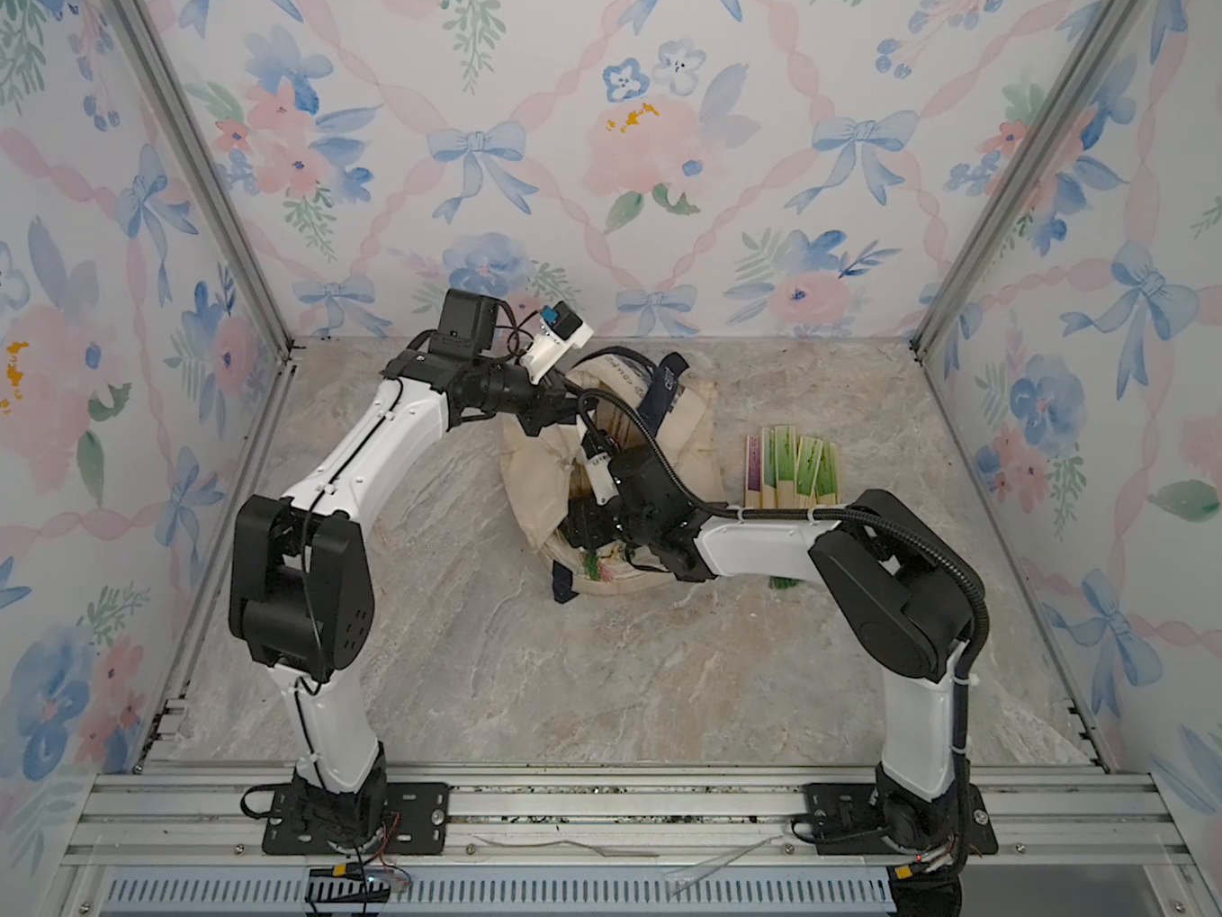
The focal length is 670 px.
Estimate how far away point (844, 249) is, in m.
1.133
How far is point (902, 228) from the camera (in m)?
1.091
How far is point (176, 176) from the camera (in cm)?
96.1
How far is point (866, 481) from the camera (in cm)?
105.2
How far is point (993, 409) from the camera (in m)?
1.089
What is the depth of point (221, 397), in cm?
108.4
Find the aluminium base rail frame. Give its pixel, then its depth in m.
(523, 843), 0.747 m
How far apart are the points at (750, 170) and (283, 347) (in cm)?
87.5
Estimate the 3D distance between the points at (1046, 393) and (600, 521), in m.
0.675
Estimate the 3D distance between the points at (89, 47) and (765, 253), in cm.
97.0
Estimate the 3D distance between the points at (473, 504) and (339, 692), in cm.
49.4
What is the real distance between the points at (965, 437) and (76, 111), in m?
1.366
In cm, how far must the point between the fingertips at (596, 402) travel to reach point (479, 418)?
15.0
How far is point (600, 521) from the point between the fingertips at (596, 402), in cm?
15.5
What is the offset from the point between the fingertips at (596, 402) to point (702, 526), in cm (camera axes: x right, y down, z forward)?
10.9, 13.5, -11.6
